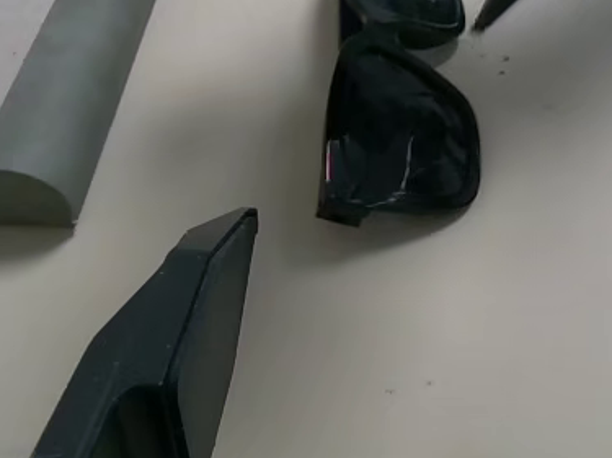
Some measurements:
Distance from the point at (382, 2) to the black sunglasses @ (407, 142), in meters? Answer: 0.07 m.
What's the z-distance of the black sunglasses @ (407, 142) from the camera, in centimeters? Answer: 23 cm.
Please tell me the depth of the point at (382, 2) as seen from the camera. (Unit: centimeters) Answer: 26 cm.
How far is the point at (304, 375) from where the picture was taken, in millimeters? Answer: 195 mm.
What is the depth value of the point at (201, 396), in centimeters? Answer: 9 cm.
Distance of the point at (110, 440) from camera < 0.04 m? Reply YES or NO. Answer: NO.
